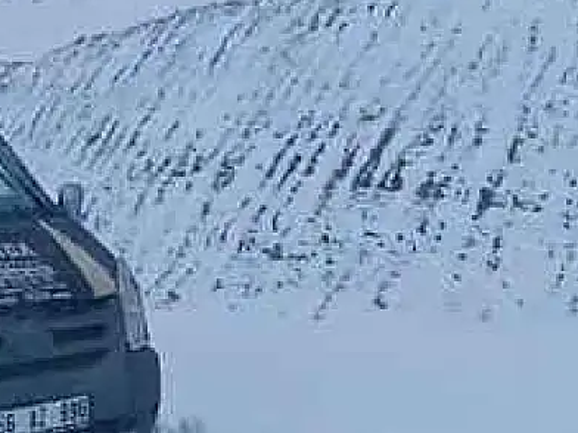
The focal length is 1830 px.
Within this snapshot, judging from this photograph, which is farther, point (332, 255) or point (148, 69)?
point (148, 69)

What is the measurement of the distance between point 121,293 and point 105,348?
1.06 feet

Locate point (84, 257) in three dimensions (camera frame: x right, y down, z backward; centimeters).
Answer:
(-90, 18, -803)

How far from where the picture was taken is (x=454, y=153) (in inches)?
608

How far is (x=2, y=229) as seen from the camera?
800 cm

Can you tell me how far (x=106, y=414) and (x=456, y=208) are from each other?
23.6 feet

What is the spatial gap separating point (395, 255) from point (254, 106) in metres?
4.10

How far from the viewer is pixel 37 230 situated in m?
8.11

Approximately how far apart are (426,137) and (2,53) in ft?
30.9

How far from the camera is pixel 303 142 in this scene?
1686 cm

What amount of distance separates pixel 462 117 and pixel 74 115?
5769 millimetres

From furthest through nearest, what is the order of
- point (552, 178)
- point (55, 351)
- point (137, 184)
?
point (137, 184) → point (552, 178) → point (55, 351)

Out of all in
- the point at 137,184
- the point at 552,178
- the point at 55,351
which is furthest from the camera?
the point at 137,184

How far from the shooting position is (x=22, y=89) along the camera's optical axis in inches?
858

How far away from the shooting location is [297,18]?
64.1ft

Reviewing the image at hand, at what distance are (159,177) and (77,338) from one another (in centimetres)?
996

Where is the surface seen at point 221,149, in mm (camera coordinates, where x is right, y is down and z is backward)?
(-642, -642, -17506)

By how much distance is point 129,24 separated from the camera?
22.2 m

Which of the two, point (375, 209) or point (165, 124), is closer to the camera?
point (375, 209)

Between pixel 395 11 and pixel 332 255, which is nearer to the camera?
pixel 332 255

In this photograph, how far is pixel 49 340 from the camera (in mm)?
7554

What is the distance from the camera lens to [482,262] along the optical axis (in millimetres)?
13749

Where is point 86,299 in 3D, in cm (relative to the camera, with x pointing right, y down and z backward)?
(-86, 36, -778)
